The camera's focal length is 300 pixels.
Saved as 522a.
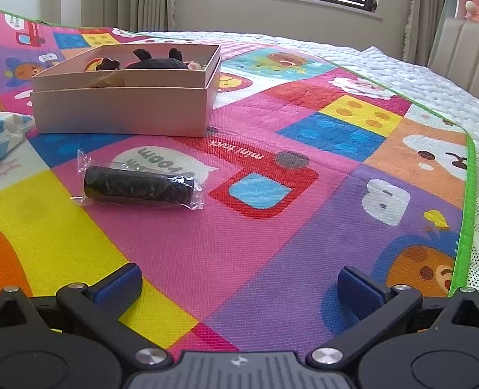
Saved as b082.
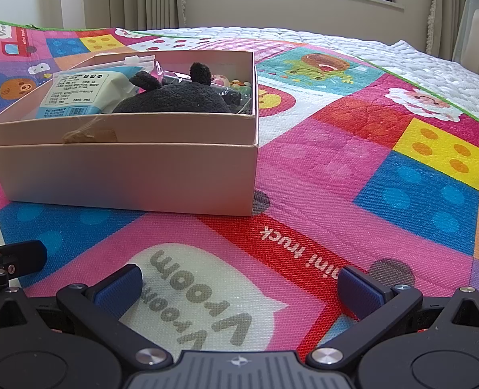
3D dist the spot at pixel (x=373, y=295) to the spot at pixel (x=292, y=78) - 40.0 cm.
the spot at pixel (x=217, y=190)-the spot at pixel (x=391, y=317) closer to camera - The spot at pixel (x=391, y=317).
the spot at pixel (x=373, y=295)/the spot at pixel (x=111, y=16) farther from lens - The spot at pixel (x=111, y=16).
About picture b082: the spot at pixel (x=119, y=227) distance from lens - 17.7 cm.
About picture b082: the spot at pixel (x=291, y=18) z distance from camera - 178.5 cm.
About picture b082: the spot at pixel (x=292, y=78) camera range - 43.1 cm.
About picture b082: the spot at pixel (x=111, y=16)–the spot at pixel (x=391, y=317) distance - 227.3 cm.
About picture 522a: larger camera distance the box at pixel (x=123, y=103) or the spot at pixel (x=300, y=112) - The spot at pixel (x=300, y=112).
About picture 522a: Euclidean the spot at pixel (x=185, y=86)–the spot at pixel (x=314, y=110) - 18.6 cm.
